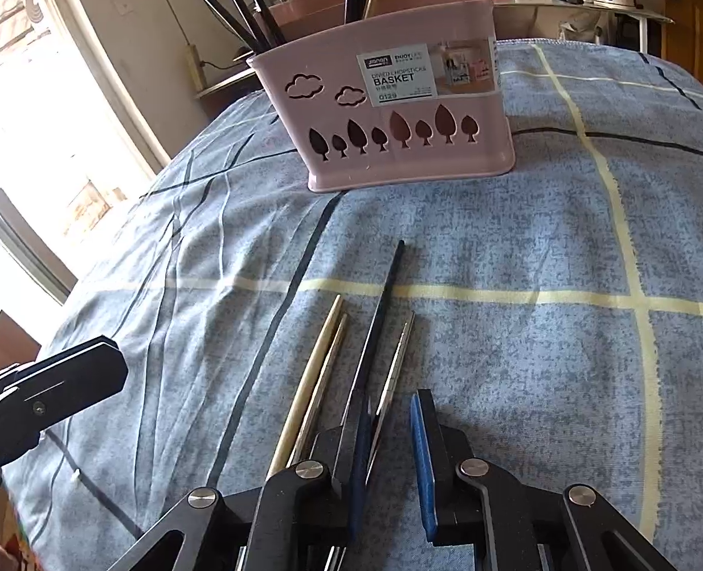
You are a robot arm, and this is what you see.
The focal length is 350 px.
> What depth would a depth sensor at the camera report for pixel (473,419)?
11.1 cm
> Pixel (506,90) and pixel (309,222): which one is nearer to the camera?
pixel (309,222)
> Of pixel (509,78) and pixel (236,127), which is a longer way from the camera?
pixel (236,127)
